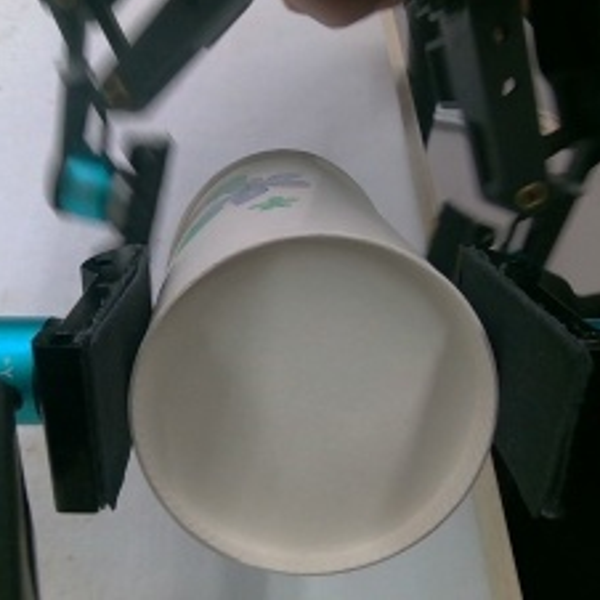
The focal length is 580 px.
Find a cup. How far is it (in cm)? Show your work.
Position in the image: (311, 380)
Opposite edges: (162, 504), (423, 262)
Size in the image = √((423 - 162)² + (504 - 262)²) = 356 px
Real size ≈ 5.1 cm
Depth = focal length × real size / size in the image = 580 × 5.1 / 356 = 8.3 cm
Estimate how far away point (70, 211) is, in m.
0.136
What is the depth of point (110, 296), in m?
0.087
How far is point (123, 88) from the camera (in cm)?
11.9
